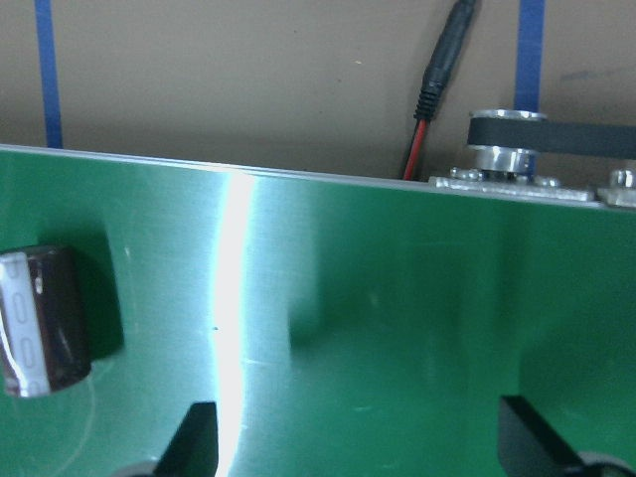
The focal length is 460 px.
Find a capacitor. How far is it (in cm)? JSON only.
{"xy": [40, 318], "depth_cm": 17.4}
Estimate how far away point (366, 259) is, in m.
0.16
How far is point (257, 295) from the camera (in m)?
0.17
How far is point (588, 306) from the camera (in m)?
0.15
